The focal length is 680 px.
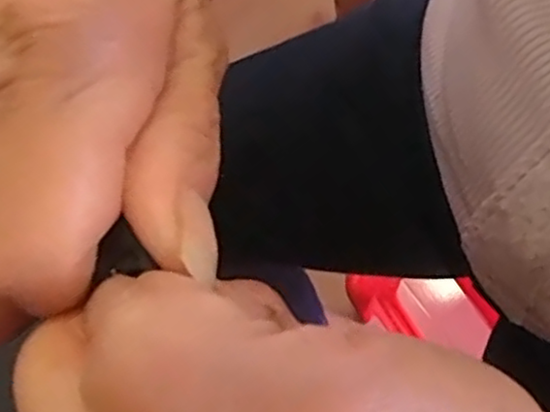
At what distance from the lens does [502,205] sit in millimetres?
281

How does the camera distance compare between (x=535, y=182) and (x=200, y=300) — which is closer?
(x=200, y=300)

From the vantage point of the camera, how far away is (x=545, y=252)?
10.51 inches

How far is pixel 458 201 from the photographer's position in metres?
0.330

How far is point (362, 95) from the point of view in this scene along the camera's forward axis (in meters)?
0.461

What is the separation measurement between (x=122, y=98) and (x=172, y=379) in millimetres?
52

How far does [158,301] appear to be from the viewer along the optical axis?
103 mm

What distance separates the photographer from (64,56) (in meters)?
0.118

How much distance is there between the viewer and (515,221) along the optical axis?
10.86 inches

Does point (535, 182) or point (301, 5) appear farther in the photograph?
point (301, 5)

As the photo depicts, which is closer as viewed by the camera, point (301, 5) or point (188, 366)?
point (188, 366)

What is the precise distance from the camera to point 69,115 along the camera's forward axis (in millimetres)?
119

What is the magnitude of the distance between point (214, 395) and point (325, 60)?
1.297ft

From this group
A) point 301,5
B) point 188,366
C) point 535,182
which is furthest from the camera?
point 301,5

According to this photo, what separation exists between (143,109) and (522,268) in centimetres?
20.7

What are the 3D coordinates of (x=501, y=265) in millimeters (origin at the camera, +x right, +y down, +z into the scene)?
(103, 27, 298)

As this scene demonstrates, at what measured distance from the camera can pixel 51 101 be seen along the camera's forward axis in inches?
4.67

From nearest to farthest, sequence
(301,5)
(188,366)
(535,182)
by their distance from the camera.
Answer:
(188,366) < (535,182) < (301,5)

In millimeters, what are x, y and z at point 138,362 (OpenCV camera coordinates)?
(-19, 22, 98)

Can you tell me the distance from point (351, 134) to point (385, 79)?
4.4 cm

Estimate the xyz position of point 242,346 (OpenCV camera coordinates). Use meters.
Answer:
(-0.004, 0.020, 0.097)

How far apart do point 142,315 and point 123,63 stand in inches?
1.83
